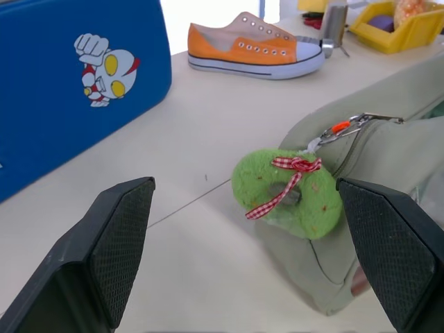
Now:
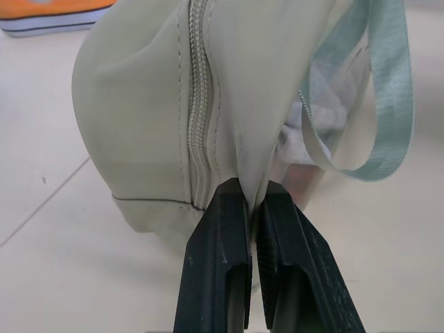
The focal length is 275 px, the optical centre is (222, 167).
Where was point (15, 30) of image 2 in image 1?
[200, 65]
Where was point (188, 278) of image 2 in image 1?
on the gripper
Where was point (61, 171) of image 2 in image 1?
[218, 176]
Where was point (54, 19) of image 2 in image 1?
[229, 64]
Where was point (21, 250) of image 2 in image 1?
[187, 219]
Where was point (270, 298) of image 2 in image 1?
on the gripper
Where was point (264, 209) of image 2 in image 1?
on the gripper
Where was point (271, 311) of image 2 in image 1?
on the gripper
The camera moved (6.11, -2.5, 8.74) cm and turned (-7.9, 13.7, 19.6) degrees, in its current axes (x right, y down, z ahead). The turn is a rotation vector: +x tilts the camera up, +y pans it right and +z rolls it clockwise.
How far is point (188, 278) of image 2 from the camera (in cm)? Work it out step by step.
Same point in image 1: it moves with the camera, so can't triangulate
Depth by eye ≈ 6.0 cm
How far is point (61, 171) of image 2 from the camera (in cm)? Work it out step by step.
Same point in image 1: (218, 176)
Lens distortion: small
Without the rotation = (218, 176) rotated by (7.9, -13.7, -19.6) degrees = (149, 151)
Disparity in x = 149 − 61 = 88 px
Pixels from centre = 149 − 222 = -73 px
Depth = (focal length × move right − pixels from centre × move ahead) / disparity = (275 × 6.11 − (-73) × 8.74) / 88 = (1680.25 − (-638.02)) / 88 = 2318.27 / 88 = 26.3 cm
